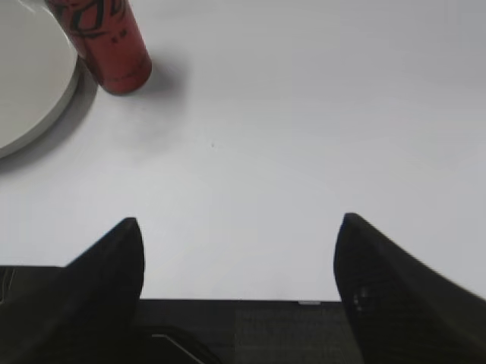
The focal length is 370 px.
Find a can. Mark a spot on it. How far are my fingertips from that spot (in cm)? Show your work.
Where the fingertips would meet: pixel (241, 246), depth: about 12.1 cm
Can: pixel (100, 26), depth: about 29.5 cm
Ahead = object depth - fingertip depth = 29.5 - 12.1 = 17.4 cm
Right of the fingertips: about -11.2 cm
Down from the fingertips: about -13.7 cm
Total distance = sqrt(ahead^2 + right^2 + down^2) = sqrt(17.4^2 + (-11.2)^2 + (-13.7)^2) = 24.8 cm
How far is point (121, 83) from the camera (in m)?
0.355
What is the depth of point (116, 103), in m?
0.364
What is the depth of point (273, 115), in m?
0.359
